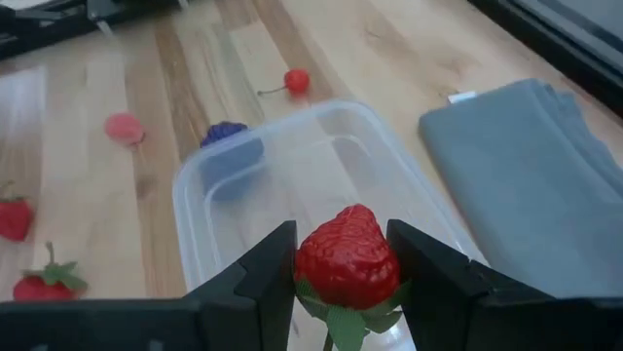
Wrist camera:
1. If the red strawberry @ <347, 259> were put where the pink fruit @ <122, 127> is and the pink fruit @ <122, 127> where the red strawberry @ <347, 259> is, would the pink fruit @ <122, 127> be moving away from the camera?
no
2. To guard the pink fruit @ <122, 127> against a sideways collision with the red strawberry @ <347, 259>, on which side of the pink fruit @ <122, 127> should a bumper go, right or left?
right
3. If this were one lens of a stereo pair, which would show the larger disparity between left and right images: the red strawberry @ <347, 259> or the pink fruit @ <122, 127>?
the red strawberry
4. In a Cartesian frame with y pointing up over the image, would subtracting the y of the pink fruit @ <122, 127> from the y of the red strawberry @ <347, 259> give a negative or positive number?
negative
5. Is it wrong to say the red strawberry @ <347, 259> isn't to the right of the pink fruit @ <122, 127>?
yes
